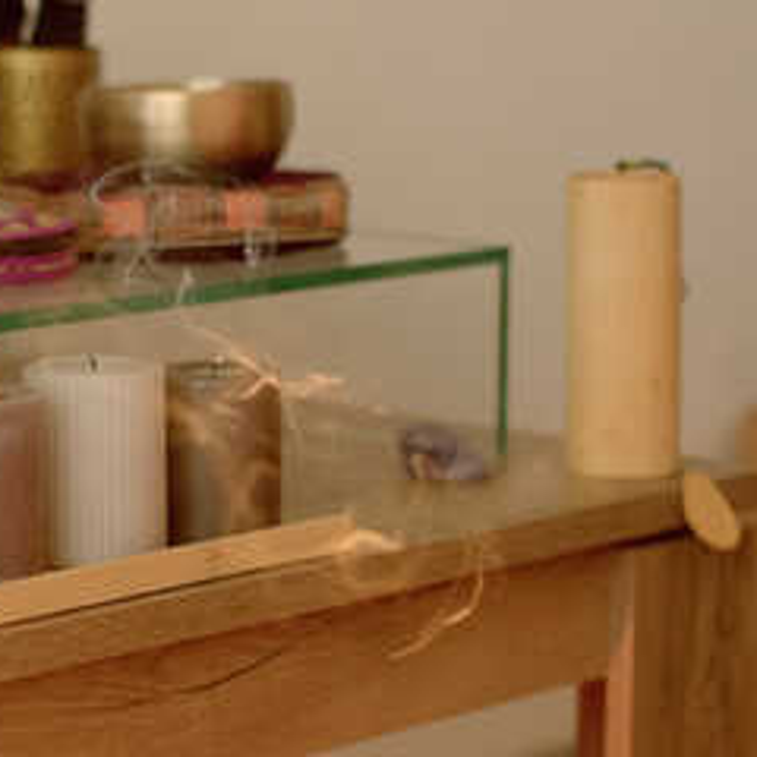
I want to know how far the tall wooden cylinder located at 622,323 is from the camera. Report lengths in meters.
1.92 meters
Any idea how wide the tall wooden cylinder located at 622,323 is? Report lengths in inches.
2 inches
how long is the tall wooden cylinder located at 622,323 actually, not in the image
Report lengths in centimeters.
17 centimeters
